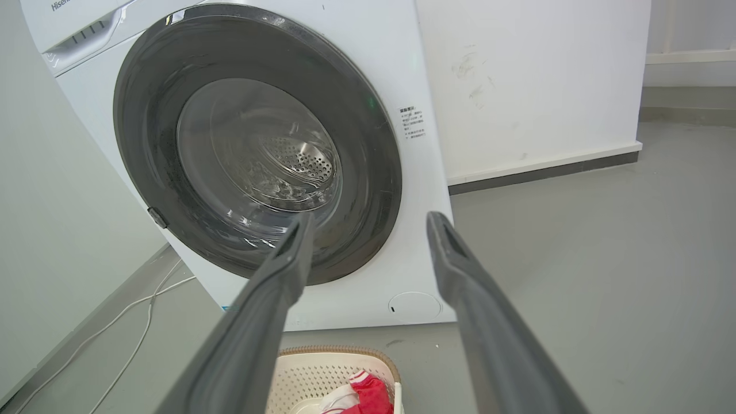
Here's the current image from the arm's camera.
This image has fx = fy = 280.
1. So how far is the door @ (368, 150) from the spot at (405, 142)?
approx. 6.2 cm
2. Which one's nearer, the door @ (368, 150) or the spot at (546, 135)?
the door @ (368, 150)
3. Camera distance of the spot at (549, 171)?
approx. 100.7 cm
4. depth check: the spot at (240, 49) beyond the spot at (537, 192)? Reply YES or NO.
NO
